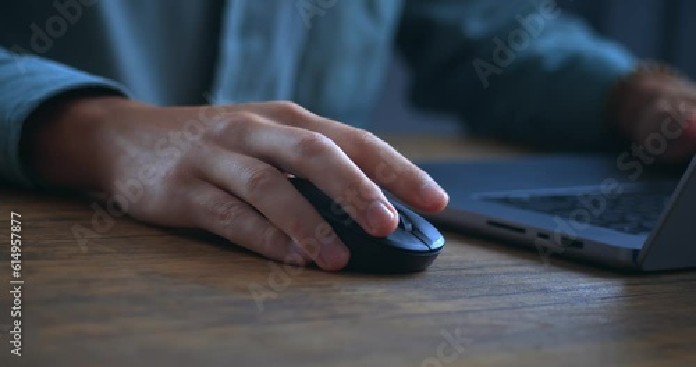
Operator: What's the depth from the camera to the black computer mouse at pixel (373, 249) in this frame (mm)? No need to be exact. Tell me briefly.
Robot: About 626 mm.
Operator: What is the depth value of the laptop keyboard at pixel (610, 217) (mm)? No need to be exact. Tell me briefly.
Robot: Around 724 mm.
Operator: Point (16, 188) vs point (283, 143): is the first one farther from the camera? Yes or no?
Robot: yes
